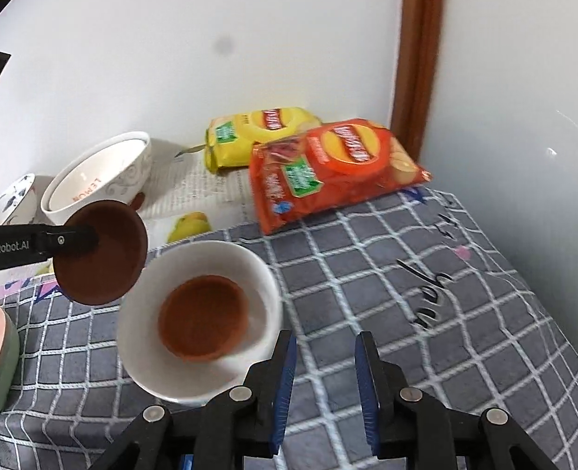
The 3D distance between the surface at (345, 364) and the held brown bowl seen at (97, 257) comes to nineteen centimetres.
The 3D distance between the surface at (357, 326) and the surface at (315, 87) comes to forty-two centimetres.
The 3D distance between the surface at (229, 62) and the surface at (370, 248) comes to thirty-seven centimetres.
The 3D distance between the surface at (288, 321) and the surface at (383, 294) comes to eight centimetres.
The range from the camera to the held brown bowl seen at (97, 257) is sixteen centimetres.
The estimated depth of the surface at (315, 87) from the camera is forty-six centimetres.
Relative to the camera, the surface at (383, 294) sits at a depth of twenty-three centimetres.
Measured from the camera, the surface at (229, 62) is forty centimetres away.
